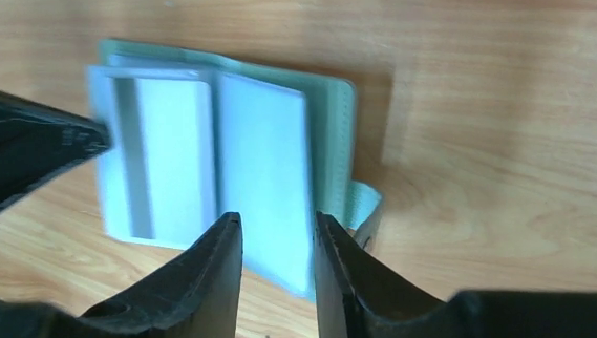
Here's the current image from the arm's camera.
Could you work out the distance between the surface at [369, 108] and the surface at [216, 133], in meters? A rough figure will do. 0.07 m
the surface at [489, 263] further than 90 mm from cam yes
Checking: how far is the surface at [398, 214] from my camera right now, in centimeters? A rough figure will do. 20 cm
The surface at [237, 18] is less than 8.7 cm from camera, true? no
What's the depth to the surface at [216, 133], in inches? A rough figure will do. 8 in
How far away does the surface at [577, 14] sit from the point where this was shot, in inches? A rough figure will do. 6 in
